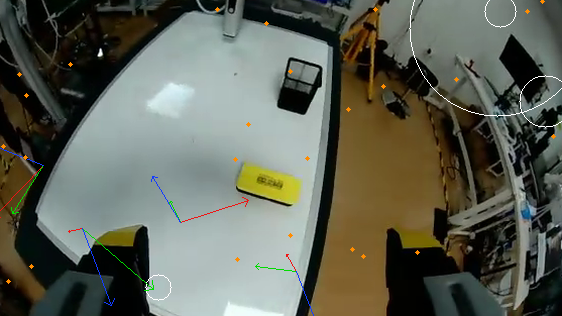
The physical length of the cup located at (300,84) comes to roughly 12.3 cm.
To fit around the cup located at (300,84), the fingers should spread 7.3 cm.
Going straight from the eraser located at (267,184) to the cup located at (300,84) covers 20.9 cm.
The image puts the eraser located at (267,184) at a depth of 36.6 cm.
